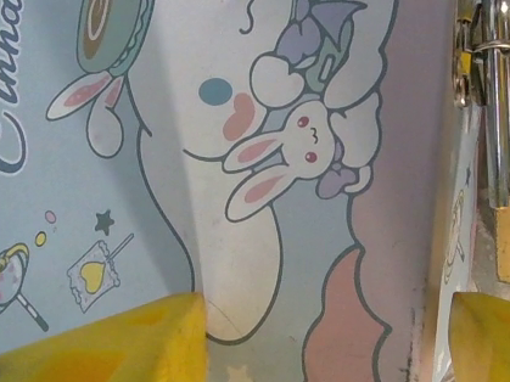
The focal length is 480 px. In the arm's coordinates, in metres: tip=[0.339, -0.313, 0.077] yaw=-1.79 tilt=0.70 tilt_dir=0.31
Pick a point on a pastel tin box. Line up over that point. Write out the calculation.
Pastel tin box: at (216, 113)
Spot straight below the gripper: (322, 318)
Error right in the picture ≈ -0.018 m
Error up in the picture ≈ 0.040 m
Picture right, in the arm's axes = (cos(yaw), sin(yaw)) = (cos(-1.79), sin(-1.79)) = (-0.217, -0.976)
Picture up, in the arm's axes = (-sin(yaw), cos(yaw)) = (0.976, -0.217)
Move = error right × picture right + error up × picture up = -0.018 × (-0.217, -0.976) + 0.040 × (0.976, -0.217) = (0.043, 0.009) m
Target = tip + move = (0.339, -0.313) + (0.043, 0.009) = (0.382, -0.304) m
Distance to move = √(0.043² + 0.009²) = 0.044 m
Already lined up (within 0.02 m)? 0.044 ≥ 0.02, so no
